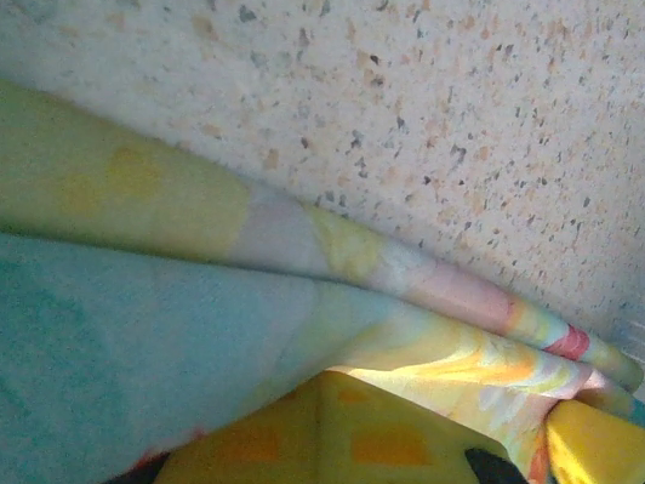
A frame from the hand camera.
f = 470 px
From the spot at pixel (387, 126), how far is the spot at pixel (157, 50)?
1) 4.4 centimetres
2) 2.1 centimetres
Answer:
1
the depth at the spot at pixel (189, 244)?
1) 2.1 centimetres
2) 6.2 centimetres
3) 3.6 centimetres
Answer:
2
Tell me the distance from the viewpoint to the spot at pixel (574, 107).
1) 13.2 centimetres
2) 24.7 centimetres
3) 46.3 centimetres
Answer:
1
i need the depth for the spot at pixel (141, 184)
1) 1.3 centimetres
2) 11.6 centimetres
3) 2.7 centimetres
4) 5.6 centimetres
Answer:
4
